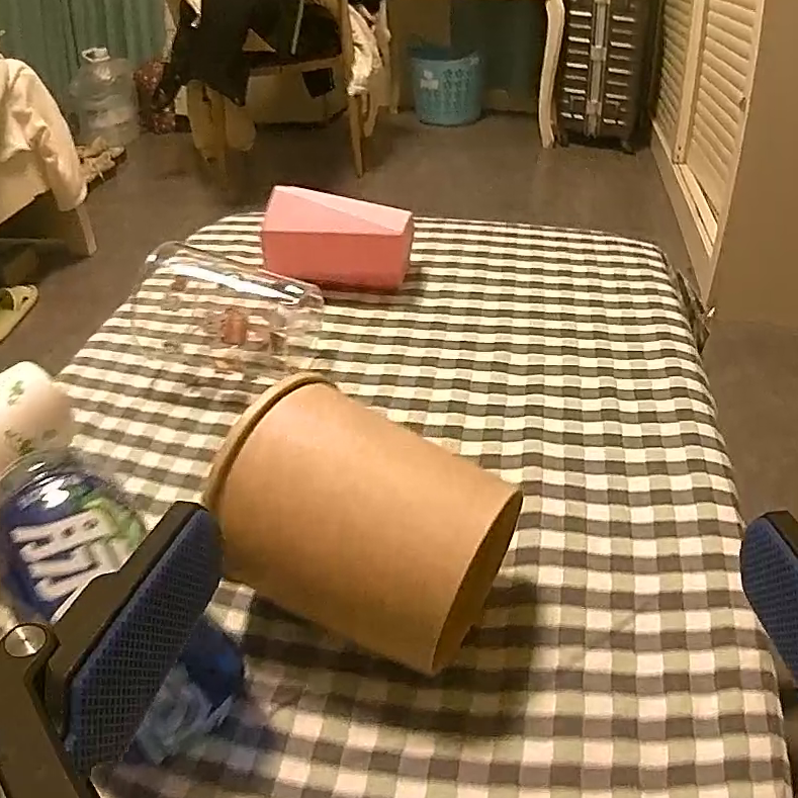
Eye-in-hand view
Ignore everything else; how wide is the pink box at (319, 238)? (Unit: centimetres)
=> 5.9 cm
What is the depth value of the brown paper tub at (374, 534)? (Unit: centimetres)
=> 17.4 cm
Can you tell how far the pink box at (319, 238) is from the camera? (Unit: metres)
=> 0.391 m
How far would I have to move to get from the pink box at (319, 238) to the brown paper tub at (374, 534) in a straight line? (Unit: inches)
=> 10.2 in
